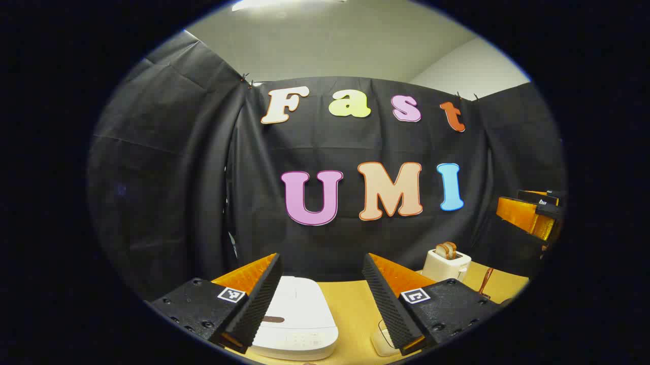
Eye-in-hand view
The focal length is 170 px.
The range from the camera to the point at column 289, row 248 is 27.8 inches.
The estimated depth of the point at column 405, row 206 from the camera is 27.5 inches.
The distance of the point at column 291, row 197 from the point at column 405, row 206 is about 21.5 inches.
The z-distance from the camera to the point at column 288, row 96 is 33.3 inches.
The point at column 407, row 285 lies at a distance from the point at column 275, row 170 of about 30.4 inches.
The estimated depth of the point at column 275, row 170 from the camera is 30.6 inches.
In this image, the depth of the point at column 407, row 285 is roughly 3.2 inches.
